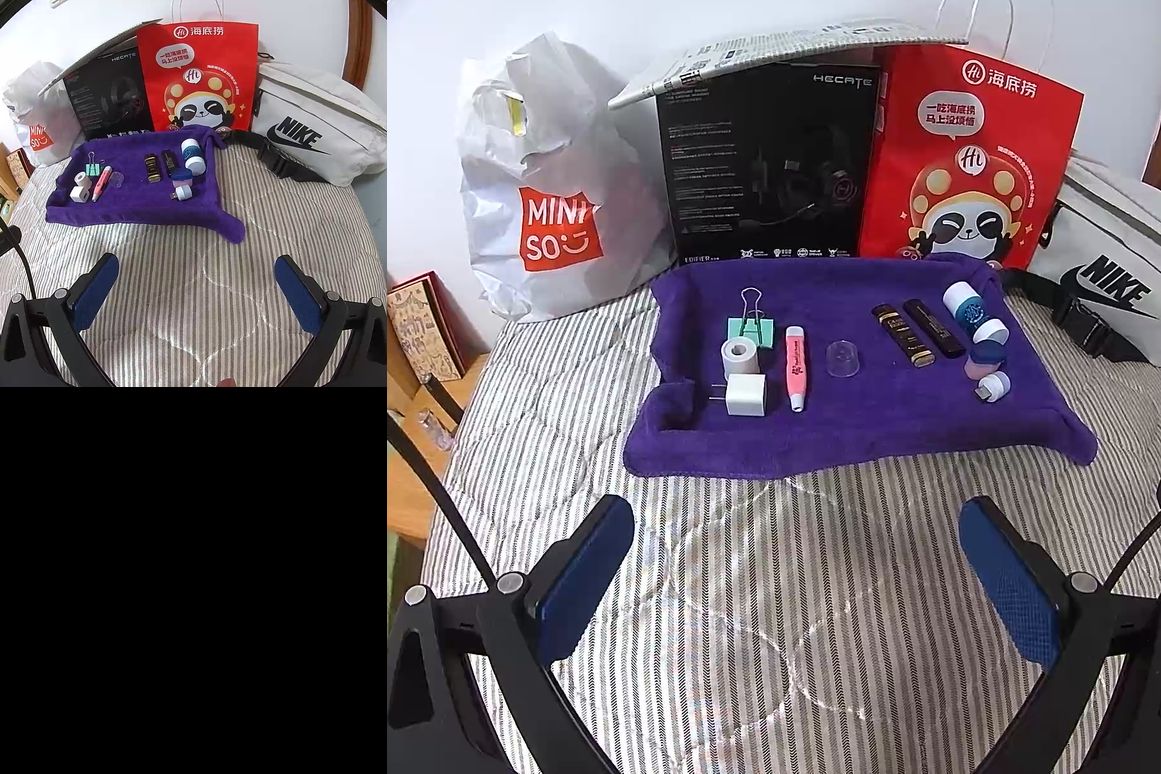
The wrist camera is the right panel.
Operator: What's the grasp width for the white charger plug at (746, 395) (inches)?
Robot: Something like 1.2 in.
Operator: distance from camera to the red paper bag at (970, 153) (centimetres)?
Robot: About 32.6 cm.
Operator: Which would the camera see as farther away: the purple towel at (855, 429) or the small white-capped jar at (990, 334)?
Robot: The small white-capped jar sits farther back.
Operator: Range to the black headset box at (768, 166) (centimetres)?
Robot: Looks like 34.7 cm.
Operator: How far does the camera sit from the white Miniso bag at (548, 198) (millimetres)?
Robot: 268 mm, roughly.
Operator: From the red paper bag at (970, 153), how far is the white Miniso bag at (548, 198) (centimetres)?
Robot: 41.1 cm
